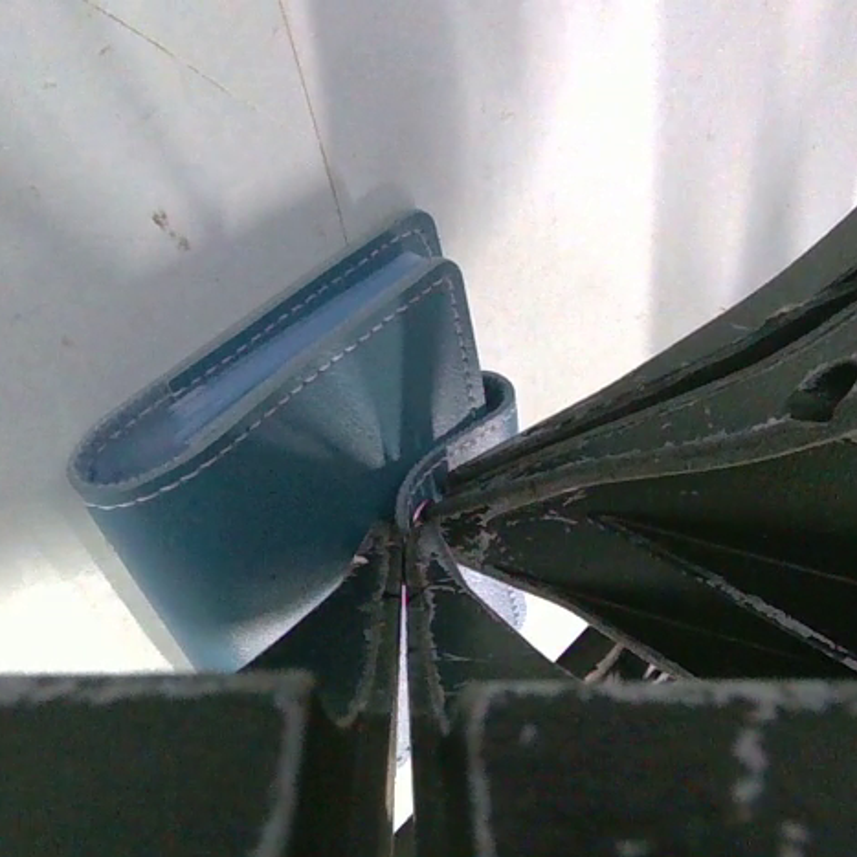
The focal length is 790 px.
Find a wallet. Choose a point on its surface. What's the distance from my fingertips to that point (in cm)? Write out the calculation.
Where the fingertips would meet: pixel (406, 543), depth ≈ 14.9 cm
Wallet: pixel (287, 445), depth ≈ 12.3 cm
Ahead = object depth − fingertip depth = 12.3 − 14.9 = -2.6 cm
Right of the fingertips ≈ -1.8 cm
Down from the fingertips ≈ -1.8 cm
Total distance = √(ahead² + right² + down²) = √((-2.6)² + (-1.8)² + (-1.8)²) = 3.6 cm
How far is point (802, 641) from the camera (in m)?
0.115
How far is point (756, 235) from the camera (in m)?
0.256
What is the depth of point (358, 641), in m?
0.090
